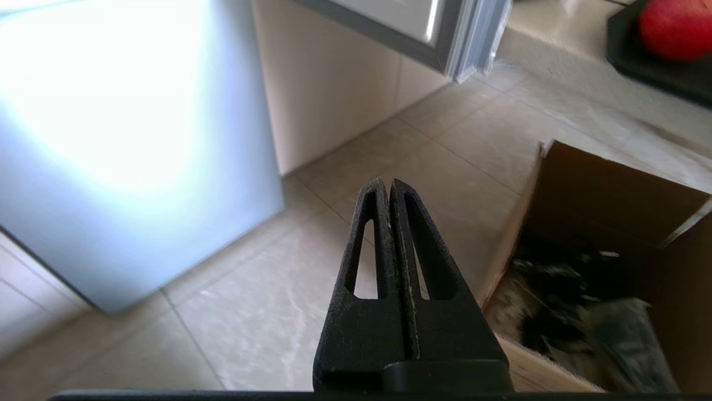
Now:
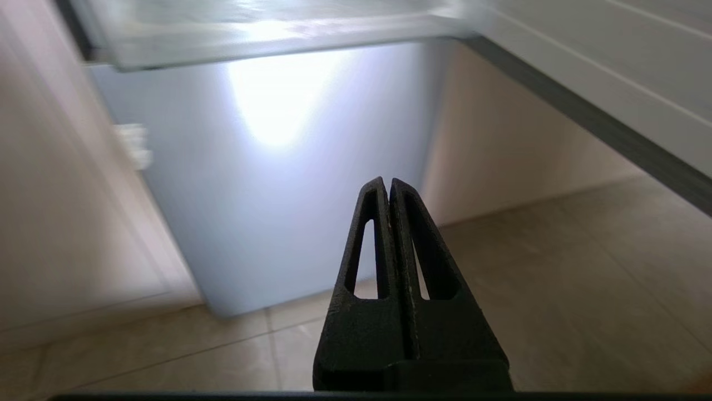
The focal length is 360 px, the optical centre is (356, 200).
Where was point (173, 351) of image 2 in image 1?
[72, 364]
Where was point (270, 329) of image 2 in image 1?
[172, 306]
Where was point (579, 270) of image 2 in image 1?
[426, 167]
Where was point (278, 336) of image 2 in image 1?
[182, 308]
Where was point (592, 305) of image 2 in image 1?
[440, 190]
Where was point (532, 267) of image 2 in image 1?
[390, 176]
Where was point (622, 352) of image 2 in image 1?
[466, 216]
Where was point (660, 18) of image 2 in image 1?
out of view
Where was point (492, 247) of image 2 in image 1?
[355, 169]
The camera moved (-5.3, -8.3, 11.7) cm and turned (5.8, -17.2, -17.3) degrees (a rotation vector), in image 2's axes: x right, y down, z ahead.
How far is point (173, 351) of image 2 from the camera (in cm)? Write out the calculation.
Same point in image 1: (72, 364)
Lens distortion: small
Without the rotation = (72, 364) rotated by (-5.8, 17.2, 17.3) degrees = (176, 310)
Shift in y = 310 - 351 = -41 px
Pixels from centre = 310 - 200 = 110 px
Depth = (focal length * move down - pixels from centre * move ahead) / shift = (360 * (-8.3) - 110 * 11.7) / (-41) = (-2988 - 1287) / (-41) = -4275 / (-41) = 104.3 cm
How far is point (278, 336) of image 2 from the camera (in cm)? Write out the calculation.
Same point in image 1: (182, 308)
Lens distortion: small
Without the rotation = (182, 308) rotated by (-5.8, 17.2, 17.3) degrees = (271, 298)
Shift in y = 298 - 336 = -38 px
Pixels from centre = 298 - 200 = 98 px
Depth = (focal length * move down - pixels from centre * move ahead) / shift = (360 * (-8.3) - 98 * 11.7) / (-38) = (-2988 - 1146.6) / (-38) = -4134.6 / (-38) = 108.8 cm
